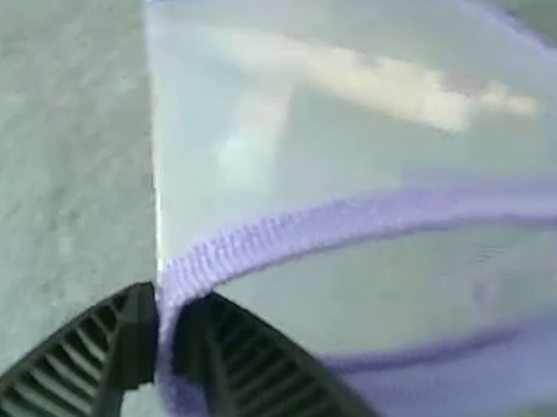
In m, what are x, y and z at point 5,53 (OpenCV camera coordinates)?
(-0.110, -0.063, 0.258)

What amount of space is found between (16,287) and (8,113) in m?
0.071

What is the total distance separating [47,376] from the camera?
102 millimetres

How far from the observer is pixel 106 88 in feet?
0.853

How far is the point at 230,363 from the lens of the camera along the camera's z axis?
11.0 cm

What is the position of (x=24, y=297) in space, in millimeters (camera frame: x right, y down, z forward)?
(-103, 36, 262)

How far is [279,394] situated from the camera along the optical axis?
10.2 centimetres

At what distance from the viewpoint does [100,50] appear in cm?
25.9

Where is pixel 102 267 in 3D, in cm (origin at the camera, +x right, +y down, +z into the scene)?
(-7.1, 2.4, 26.2)

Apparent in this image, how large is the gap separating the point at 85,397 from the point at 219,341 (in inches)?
0.98

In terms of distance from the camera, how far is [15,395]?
0.096m

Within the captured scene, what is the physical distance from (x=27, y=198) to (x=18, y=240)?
0.017 metres

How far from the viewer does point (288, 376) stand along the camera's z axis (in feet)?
0.345

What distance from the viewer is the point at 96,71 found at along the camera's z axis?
260 mm

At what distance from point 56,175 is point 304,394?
7.46 inches

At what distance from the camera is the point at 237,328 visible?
119mm
